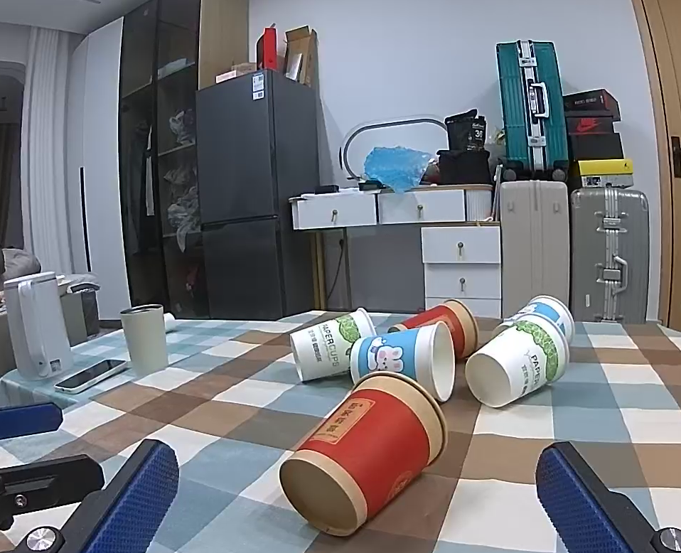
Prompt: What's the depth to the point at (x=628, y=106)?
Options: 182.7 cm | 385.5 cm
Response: 182.7 cm

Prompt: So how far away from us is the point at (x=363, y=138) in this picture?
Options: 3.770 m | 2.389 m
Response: 2.389 m

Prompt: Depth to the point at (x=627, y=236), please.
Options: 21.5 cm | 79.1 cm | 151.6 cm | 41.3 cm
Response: 151.6 cm

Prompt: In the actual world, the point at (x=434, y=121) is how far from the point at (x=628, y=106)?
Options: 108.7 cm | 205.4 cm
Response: 108.7 cm

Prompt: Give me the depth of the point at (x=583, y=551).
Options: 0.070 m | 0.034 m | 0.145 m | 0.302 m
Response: 0.070 m

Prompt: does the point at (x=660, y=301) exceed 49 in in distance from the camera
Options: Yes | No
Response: Yes

